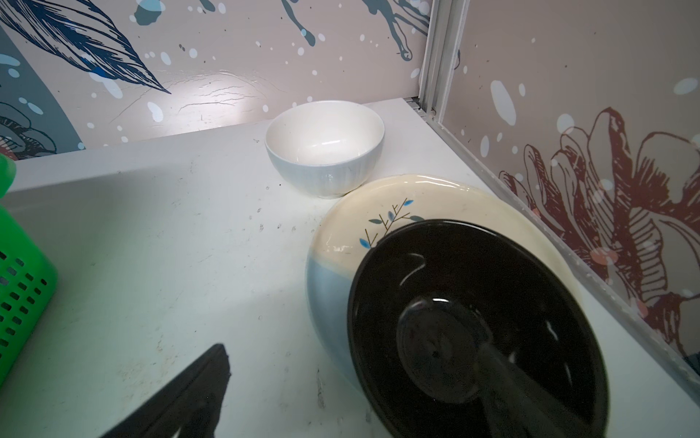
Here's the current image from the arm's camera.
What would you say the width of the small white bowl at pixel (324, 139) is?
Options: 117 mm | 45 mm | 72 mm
117 mm
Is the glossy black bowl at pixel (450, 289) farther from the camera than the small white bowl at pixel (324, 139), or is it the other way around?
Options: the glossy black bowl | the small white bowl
the small white bowl
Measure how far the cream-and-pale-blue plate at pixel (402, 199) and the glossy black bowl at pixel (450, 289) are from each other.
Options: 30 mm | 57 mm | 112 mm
112 mm
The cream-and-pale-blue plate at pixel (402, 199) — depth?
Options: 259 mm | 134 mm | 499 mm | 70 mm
259 mm
